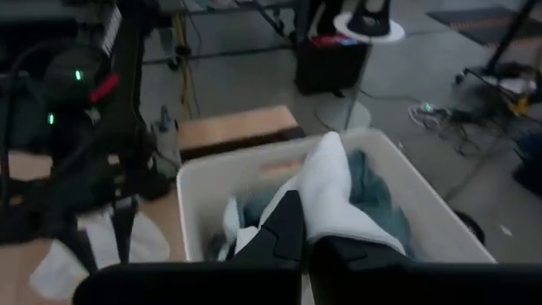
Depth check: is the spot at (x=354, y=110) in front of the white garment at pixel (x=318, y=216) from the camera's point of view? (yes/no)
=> No
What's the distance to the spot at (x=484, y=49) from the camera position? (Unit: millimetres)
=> About 2920 millimetres
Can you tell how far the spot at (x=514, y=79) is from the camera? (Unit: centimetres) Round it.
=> About 217 centimetres
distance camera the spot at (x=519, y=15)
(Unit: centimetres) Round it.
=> About 216 centimetres
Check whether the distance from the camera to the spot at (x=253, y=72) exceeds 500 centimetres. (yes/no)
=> No
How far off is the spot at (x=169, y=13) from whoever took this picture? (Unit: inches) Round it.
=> About 31 inches
